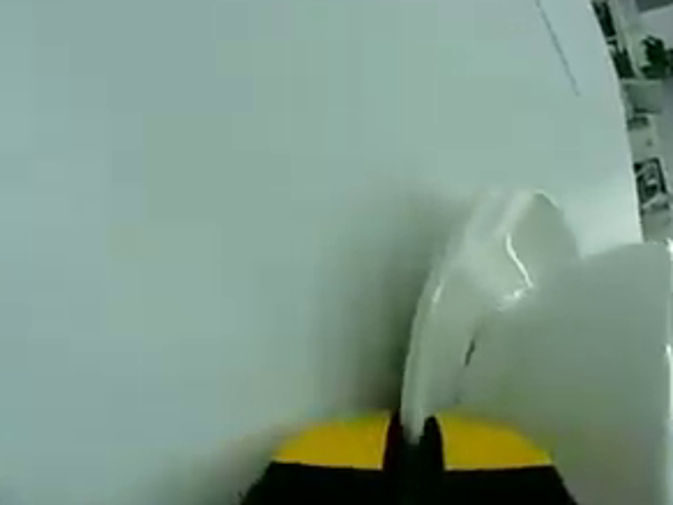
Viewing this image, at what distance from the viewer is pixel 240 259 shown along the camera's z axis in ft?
0.335

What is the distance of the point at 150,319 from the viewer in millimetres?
84

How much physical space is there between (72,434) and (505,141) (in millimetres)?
230

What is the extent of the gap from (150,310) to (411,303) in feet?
0.263

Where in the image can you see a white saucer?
(452, 289)

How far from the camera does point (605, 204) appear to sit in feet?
1.513

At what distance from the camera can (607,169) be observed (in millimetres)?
512

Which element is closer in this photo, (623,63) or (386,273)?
(386,273)

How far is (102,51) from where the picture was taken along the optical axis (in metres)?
0.079

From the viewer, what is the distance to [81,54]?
7.6 centimetres

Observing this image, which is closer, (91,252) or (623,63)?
(91,252)

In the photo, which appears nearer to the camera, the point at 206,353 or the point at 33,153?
the point at 33,153

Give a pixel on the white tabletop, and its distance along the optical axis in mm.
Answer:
(88, 56), 77 mm

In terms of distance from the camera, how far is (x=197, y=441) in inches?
3.42

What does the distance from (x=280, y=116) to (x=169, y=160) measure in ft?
0.115

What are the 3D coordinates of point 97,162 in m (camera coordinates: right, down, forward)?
(-0.043, -0.015, 0.079)

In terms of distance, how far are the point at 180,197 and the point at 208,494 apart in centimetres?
5.9

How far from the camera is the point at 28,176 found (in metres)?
0.068

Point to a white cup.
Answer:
(607, 383)

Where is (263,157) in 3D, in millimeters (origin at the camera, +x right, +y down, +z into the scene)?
(-17, -21, 110)
